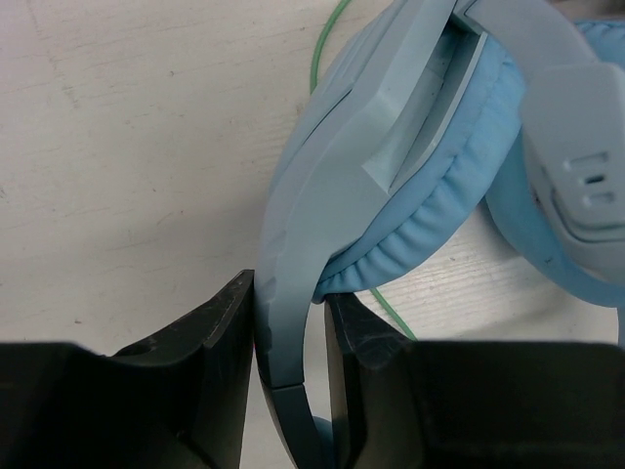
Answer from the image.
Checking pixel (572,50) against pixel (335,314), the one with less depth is pixel (572,50).
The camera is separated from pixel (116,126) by 20.2 cm.
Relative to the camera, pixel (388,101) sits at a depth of 9.3 cm.
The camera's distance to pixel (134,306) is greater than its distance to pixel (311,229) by 10.8 cm.
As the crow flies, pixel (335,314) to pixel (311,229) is 2.4 cm.
